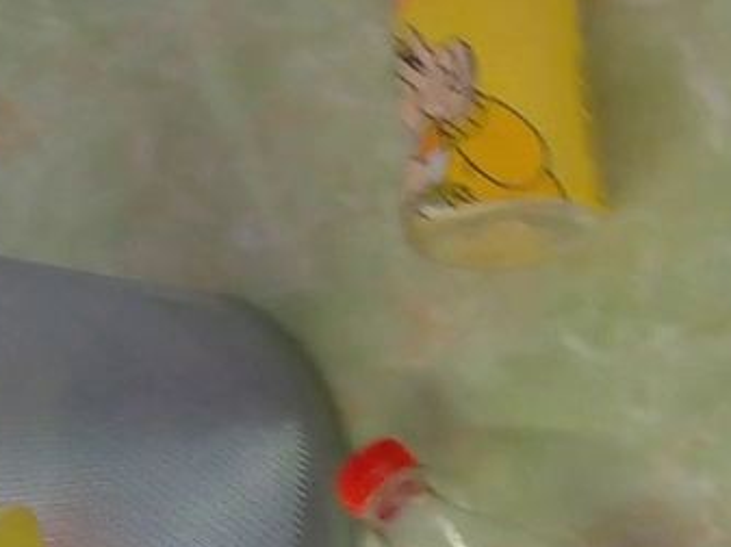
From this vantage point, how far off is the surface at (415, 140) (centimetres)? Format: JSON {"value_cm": 26.7}
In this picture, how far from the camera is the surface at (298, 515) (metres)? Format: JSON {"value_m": 0.331}
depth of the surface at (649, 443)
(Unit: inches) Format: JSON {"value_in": 11.3}
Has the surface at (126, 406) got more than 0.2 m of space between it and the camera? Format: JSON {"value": true}
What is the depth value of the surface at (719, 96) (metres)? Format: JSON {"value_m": 0.279}
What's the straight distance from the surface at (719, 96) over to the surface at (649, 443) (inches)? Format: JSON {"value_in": 4.8}
